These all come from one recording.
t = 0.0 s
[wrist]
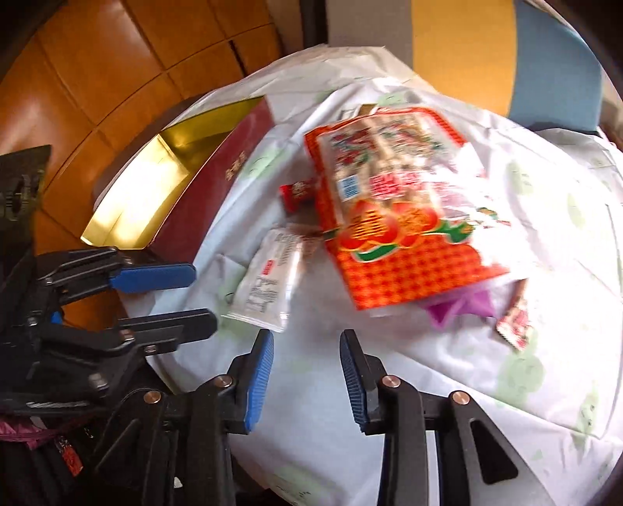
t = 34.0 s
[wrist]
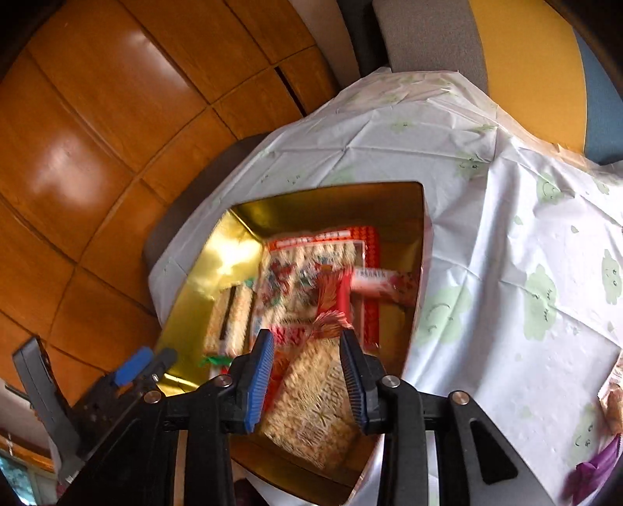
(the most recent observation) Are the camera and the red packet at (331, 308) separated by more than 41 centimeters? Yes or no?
no
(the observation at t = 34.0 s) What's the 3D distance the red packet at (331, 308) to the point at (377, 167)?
22.9 centimeters
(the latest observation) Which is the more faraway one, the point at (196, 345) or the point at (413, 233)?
the point at (196, 345)
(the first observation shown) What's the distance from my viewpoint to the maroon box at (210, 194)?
22.1 centimeters
